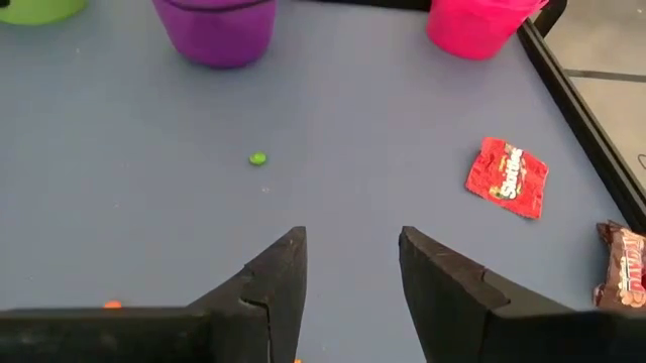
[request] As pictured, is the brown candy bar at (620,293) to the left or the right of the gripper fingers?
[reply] right
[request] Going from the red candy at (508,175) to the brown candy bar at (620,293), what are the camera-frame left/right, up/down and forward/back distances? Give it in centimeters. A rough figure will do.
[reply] right by 6, then down by 10, then back by 6
